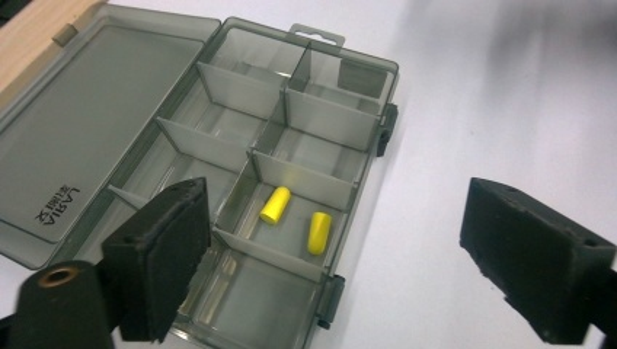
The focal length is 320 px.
Check: the box seen at x=301, y=119 nearer than 0.45 m to camera? Return a boolean.
True

In this picture, how far from the camera is the surface at x=338, y=291? Roughly is fine.
0.16 m

Does the gap between the lens and the surface at x=175, y=245 exceed 0.05 m? Return a boolean.
True

How far does the surface at x=184, y=198 lie from the point of view of this shot? Roughly is fine.
0.08 m

Which is nearest the camera out of the surface at x=558, y=173 and the surface at x=85, y=42?
The surface at x=558, y=173

Measure the box seen at x=301, y=119 to the surface at x=224, y=182, straight line. Roughly is fine.
0.07 m

Say the depth of the surface at x=530, y=186. Roughly is fine.
0.22 m

